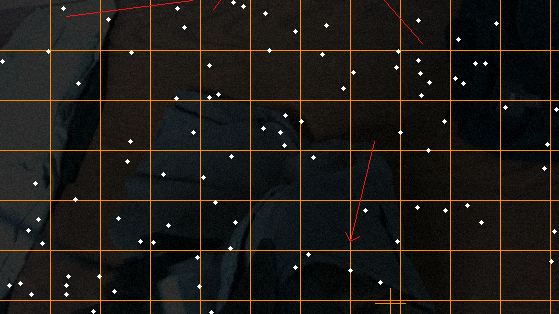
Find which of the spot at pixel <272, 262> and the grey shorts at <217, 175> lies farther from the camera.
The grey shorts at <217, 175>.
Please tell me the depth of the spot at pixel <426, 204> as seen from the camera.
Roughly 35.8 cm.
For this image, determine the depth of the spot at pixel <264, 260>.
Roughly 7.5 cm.
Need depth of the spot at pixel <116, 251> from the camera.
Roughly 46.2 cm.
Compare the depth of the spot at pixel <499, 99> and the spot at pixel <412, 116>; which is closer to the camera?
The spot at pixel <499, 99>.
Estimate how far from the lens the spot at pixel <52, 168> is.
Roughly 49.9 cm.
